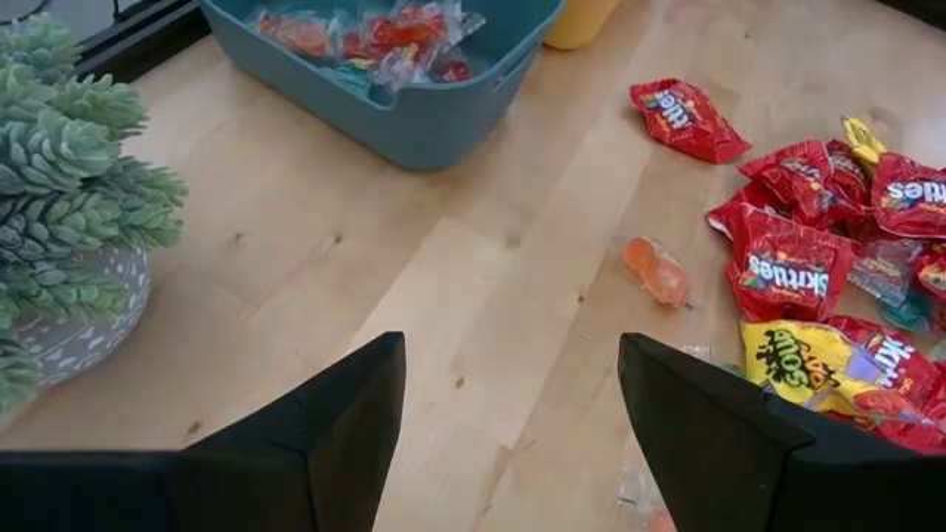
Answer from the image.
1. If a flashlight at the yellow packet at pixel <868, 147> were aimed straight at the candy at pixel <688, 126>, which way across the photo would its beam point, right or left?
left
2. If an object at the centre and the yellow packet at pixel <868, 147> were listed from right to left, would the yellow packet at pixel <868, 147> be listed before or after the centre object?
before
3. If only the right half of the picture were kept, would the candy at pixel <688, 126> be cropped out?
no
